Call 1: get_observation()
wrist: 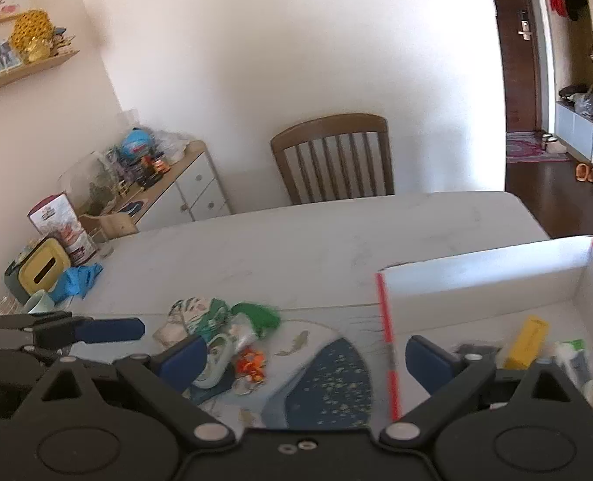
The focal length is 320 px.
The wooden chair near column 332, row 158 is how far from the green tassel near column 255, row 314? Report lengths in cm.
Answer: My estimate is 95.3 cm.
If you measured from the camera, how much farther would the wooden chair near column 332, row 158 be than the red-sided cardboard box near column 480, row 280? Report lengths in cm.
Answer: It's 94.4 cm farther away.
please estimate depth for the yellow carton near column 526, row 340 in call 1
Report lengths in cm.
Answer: It's 27.2 cm away.
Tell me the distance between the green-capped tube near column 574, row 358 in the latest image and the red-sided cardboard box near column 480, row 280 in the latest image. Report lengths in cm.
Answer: Around 14.1 cm.
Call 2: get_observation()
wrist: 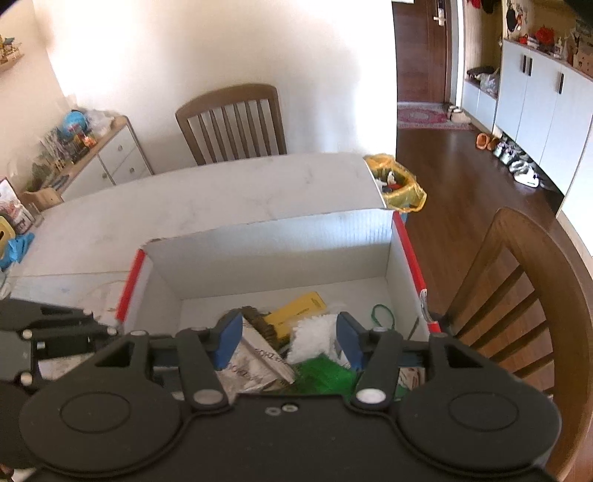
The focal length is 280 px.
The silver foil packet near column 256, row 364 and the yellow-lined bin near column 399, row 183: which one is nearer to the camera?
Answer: It looks like the silver foil packet is nearer.
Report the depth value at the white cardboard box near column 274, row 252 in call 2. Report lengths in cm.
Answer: I'd estimate 29.2 cm.
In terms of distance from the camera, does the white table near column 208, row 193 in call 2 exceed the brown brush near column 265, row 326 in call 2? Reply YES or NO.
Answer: YES.
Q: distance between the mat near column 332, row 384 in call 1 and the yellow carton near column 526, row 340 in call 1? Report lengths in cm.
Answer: 22.8 cm or so.
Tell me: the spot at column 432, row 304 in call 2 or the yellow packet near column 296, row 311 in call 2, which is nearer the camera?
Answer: The yellow packet near column 296, row 311 in call 2, it seems.
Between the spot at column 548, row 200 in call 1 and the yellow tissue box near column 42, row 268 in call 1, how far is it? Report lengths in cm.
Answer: approx 253.2 cm
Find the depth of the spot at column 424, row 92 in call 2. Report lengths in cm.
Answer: It's about 226.8 cm away.
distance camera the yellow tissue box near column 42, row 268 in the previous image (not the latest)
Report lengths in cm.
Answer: About 69.2 cm from the camera.
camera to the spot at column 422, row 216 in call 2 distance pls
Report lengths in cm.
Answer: Depth: 140.4 cm.
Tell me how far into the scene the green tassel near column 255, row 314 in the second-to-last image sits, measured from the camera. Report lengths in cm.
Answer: The green tassel near column 255, row 314 in the second-to-last image sits about 43.4 cm away.
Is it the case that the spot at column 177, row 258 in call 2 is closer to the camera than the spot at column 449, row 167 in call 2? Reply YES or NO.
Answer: YES.
